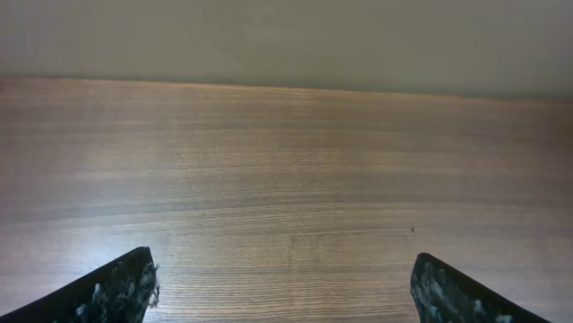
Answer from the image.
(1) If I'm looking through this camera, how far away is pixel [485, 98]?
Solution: Approximately 0.584 m.
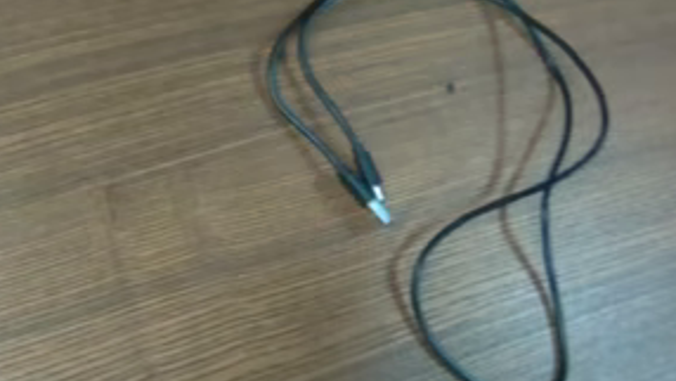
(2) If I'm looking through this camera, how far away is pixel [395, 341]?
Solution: Approximately 0.343 m.
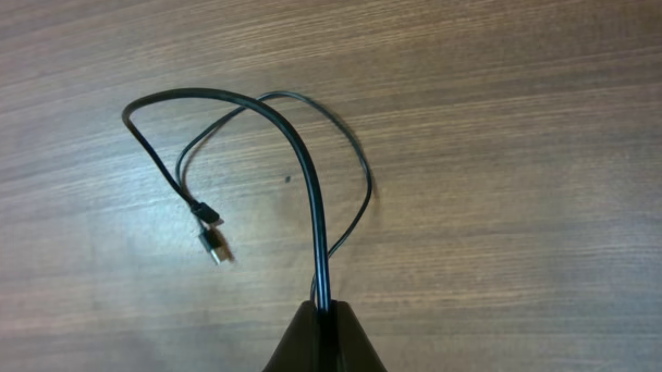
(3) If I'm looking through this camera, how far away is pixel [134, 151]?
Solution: Approximately 0.306 m.
